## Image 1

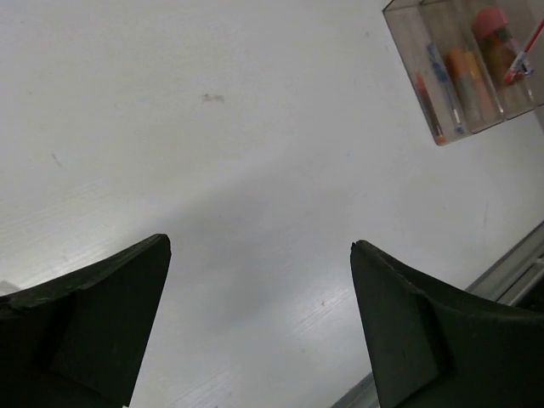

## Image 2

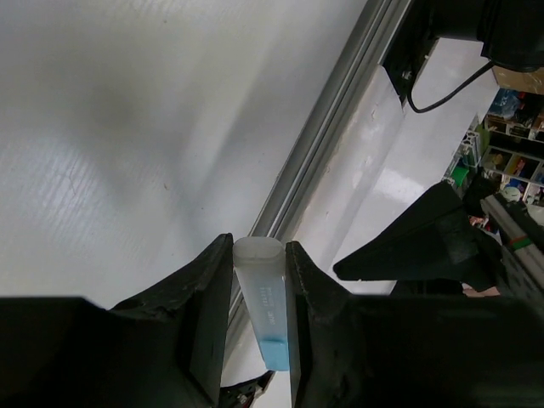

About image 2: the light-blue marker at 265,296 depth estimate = 16.2 centimetres
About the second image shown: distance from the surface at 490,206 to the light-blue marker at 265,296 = 12.3 centimetres
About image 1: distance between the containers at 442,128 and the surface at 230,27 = 34.3 centimetres
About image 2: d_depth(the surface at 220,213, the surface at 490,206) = 10.7 centimetres
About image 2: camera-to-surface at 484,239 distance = 19.7 centimetres
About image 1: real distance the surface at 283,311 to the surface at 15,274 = 26.5 centimetres
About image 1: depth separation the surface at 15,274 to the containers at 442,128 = 21.3 centimetres
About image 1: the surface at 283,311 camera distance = 38.2 centimetres
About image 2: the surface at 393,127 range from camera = 44.8 centimetres
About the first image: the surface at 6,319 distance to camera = 6.0 centimetres
